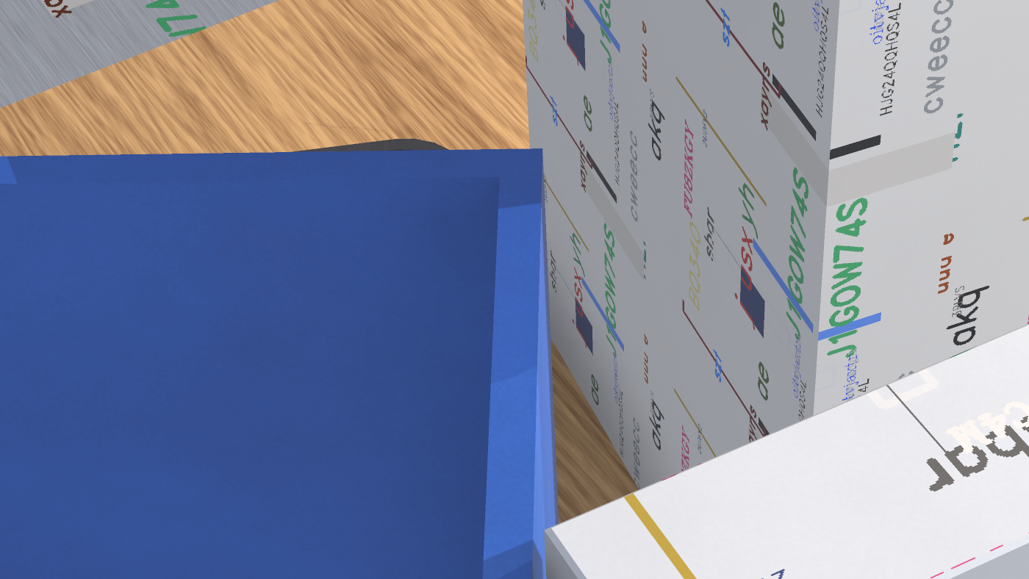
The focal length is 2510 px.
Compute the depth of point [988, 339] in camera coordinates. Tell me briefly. Roughly 47 centimeters from the viewpoint.
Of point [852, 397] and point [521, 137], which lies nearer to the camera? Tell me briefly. Point [852, 397] sits closer.
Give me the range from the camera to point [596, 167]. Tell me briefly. Depth: 55 centimeters.
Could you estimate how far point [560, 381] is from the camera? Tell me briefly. Roughly 62 centimeters.
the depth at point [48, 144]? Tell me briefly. Close to 70 centimeters.
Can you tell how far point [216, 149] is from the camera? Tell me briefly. I'd estimate 69 centimeters.
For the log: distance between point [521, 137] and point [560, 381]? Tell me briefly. Roughly 9 centimeters in a straight line.
